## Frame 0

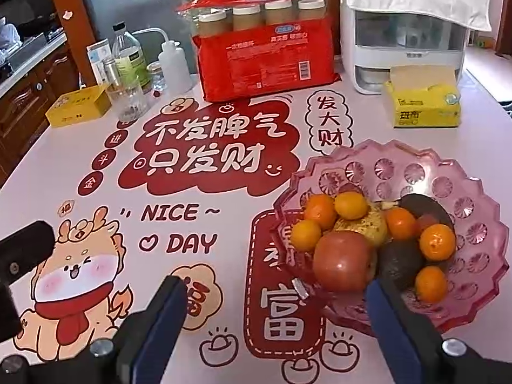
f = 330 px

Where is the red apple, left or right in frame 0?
right
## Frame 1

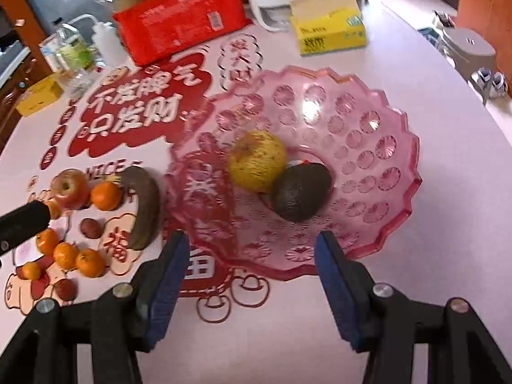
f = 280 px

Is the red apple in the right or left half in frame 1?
left
